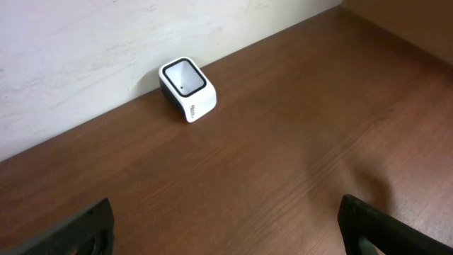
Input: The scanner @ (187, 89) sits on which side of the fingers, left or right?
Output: Easy: left.
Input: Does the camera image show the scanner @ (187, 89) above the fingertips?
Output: Yep.
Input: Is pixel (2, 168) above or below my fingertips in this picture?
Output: In the picture, pixel (2, 168) is above the fingertips.
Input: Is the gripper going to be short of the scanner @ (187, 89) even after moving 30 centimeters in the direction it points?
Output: yep
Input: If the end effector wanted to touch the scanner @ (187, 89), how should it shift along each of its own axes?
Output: The gripper should go 8.6 centimeters left, 7.2 centimeters down and 41.7 centimeters forward.
